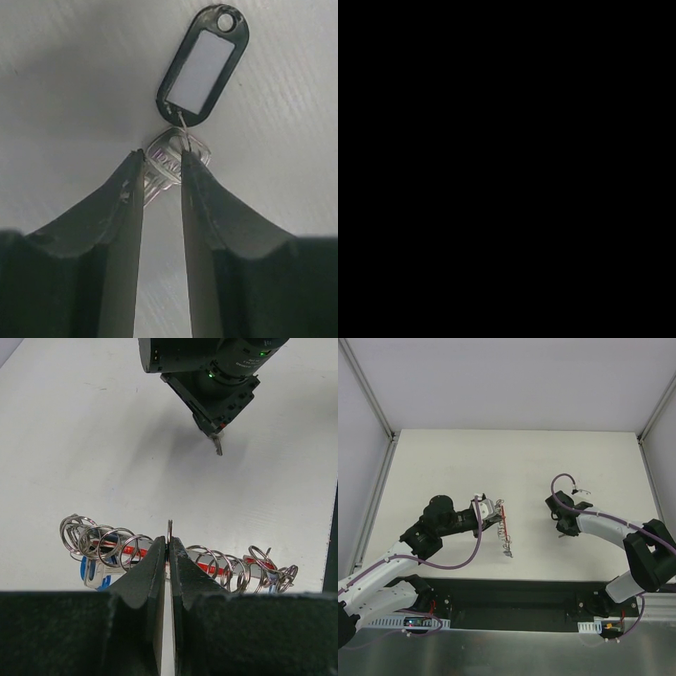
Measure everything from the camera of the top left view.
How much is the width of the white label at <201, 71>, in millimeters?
13

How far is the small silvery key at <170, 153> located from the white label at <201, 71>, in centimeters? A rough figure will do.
3

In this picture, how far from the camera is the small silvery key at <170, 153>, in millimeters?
161

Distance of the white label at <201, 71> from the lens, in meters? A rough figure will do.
0.15

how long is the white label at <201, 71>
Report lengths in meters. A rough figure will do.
0.03

